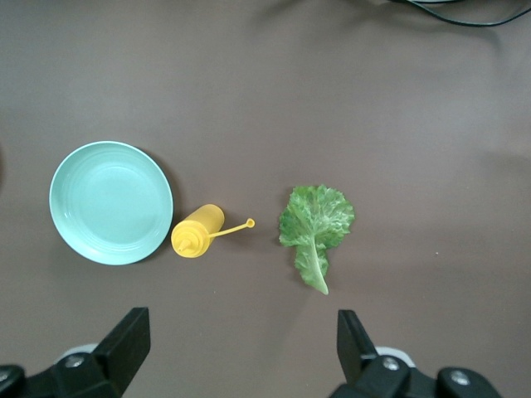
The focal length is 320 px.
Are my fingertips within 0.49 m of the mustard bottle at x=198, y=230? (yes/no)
Yes
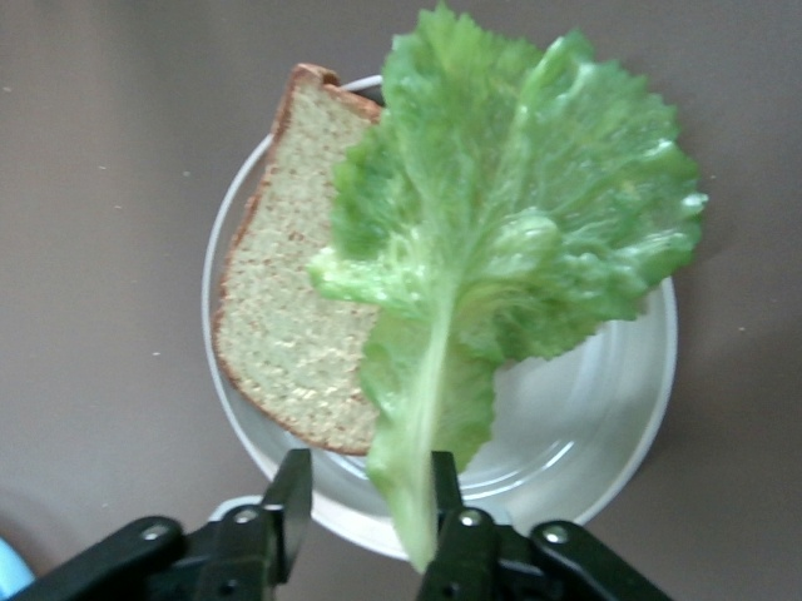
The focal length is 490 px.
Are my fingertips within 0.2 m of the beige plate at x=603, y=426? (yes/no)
Yes
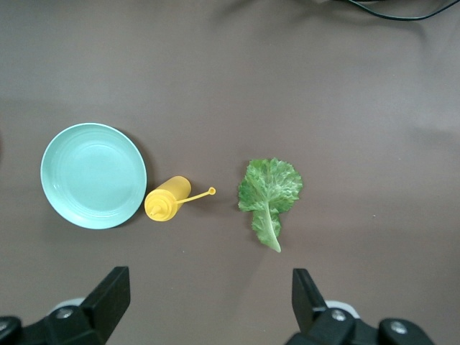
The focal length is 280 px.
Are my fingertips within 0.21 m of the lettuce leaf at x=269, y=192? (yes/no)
No
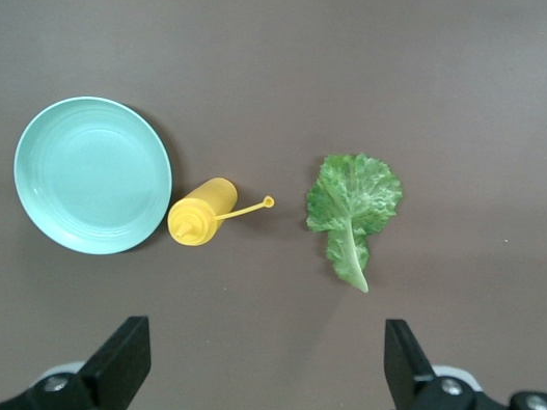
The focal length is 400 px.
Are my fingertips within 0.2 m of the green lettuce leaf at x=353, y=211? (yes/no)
No
